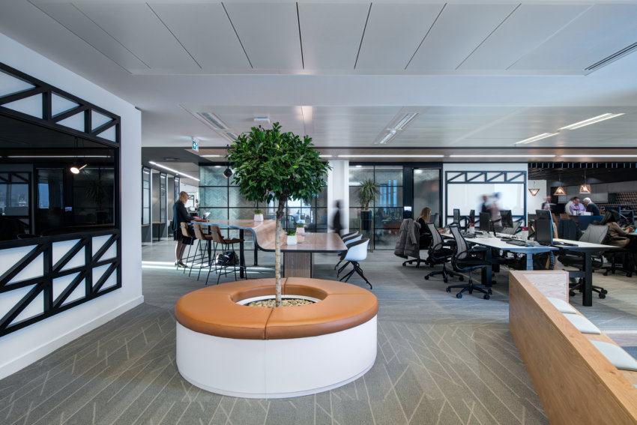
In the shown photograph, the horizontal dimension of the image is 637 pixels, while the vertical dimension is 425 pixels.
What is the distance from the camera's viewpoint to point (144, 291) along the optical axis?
16.8ft

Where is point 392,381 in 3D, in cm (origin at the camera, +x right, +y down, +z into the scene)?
(58, 133, 245)

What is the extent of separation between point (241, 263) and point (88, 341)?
3222mm

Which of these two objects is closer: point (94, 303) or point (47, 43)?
point (47, 43)

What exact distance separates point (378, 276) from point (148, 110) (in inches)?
199

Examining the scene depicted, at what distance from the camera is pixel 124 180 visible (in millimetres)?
4133

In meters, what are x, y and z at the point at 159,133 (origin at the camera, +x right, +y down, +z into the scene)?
(-3.21, -1.60, 6.25)

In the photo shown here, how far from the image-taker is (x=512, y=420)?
2.01 m

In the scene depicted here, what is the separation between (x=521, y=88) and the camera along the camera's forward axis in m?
3.95

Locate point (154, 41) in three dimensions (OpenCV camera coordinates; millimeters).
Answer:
(-1484, -1541, 2799)

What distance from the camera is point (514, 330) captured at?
126 inches

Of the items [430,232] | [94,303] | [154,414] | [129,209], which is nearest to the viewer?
[154,414]

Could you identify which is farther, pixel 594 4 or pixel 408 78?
pixel 408 78

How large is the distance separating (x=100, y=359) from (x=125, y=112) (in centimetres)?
310

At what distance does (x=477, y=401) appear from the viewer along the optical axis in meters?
2.21

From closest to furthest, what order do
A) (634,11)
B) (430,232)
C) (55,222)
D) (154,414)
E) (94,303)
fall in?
(154,414) → (634,11) → (55,222) → (94,303) → (430,232)

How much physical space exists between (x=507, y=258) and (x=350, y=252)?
2865 mm

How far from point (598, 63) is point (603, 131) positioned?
418 centimetres

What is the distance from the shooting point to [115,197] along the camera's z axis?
3.90 metres

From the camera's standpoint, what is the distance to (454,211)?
28.4ft

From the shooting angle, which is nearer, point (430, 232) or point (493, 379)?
point (493, 379)

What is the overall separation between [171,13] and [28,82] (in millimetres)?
1572

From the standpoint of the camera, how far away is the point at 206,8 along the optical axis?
7.70 feet
